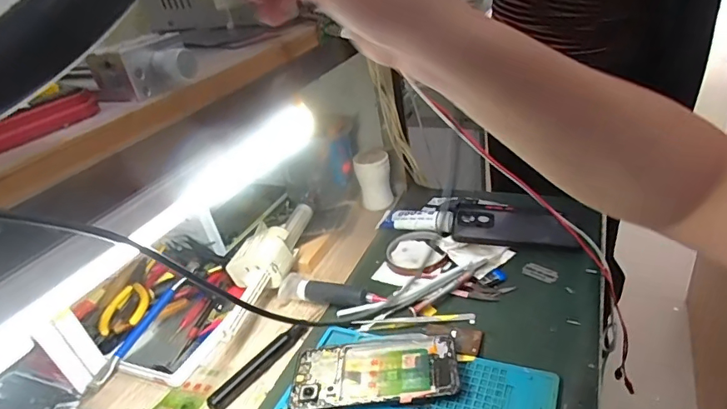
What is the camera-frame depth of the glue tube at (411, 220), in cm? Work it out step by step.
Edges: (383, 217), (453, 221)
Physical size parallel to the image plane: about 10.1 cm
Apparent size = sqrt((453 - 383)^2 + (221 - 217)^2) = 70 px
Focal length: about 470 px
Depth = focal length * physical size / apparent size = 470 * 10.1 / 70 = 67.8 cm
